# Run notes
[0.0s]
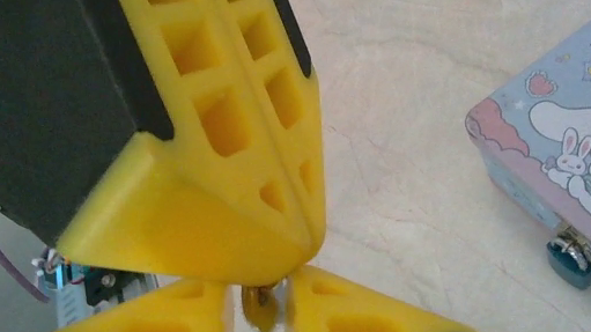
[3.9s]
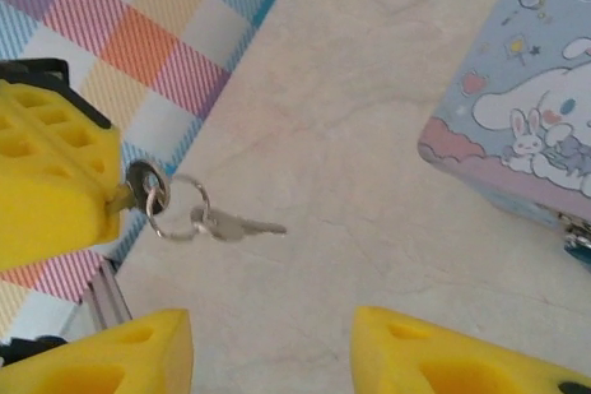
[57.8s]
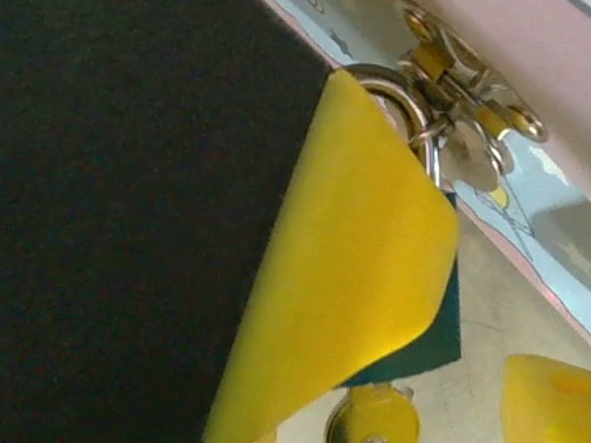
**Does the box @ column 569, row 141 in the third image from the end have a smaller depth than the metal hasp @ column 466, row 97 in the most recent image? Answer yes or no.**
No

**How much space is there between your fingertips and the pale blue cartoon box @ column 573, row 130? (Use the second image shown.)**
19.1 centimeters

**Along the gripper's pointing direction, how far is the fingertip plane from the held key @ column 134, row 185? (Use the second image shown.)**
5.1 centimeters

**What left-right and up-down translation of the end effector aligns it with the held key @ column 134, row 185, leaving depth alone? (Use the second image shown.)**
Left by 3.7 centimeters / up by 0.1 centimeters

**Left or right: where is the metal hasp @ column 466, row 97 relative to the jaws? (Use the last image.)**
Right

